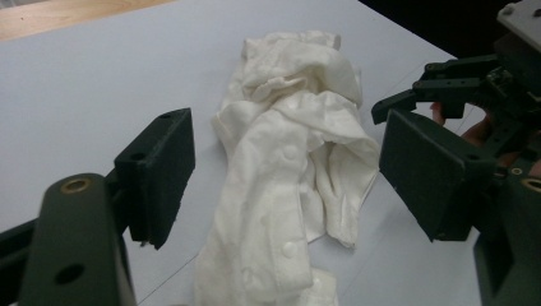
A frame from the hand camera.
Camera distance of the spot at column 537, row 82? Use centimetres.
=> 17.6 cm.
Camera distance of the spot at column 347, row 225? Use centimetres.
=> 22.1 cm.
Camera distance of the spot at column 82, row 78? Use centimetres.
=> 26.9 cm.
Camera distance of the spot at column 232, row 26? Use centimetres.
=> 37.5 cm.
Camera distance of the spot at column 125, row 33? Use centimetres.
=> 32.1 cm.
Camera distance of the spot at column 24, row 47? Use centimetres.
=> 27.9 cm.
